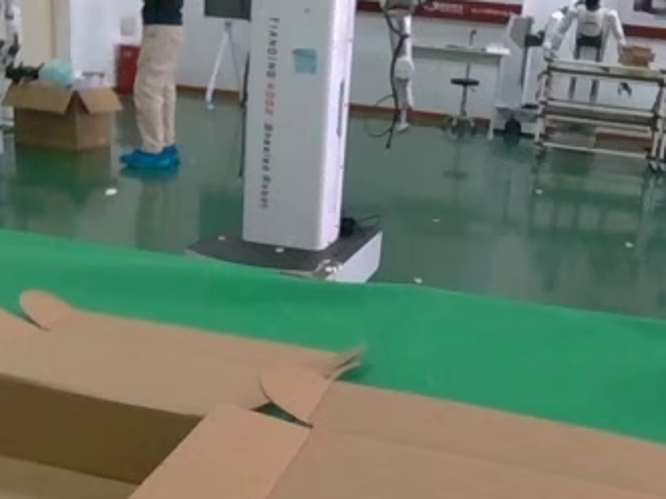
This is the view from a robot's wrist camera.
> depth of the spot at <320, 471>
0.39 meters
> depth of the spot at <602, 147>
6.35 meters
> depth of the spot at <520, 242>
3.93 meters
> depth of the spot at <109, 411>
0.46 meters
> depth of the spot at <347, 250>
2.69 meters
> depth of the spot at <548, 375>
0.64 meters
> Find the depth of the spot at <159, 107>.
5.19 meters
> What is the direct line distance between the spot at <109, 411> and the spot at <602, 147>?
6.41 meters
